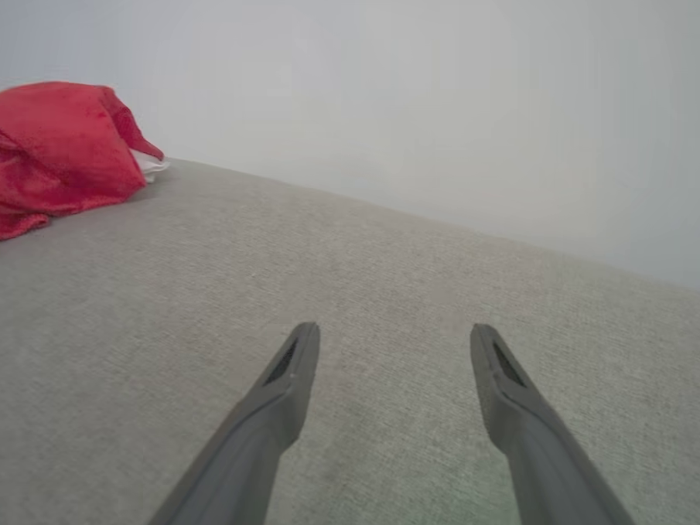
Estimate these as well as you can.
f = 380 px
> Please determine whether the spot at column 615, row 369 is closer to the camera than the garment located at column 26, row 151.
Yes
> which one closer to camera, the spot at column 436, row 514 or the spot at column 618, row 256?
The spot at column 436, row 514
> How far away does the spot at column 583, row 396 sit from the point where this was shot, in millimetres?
169 mm
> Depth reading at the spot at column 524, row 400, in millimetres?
73 mm
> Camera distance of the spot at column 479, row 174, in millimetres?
529 mm
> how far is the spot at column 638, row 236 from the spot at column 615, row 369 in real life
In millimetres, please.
368 mm
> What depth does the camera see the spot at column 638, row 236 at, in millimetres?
452 mm
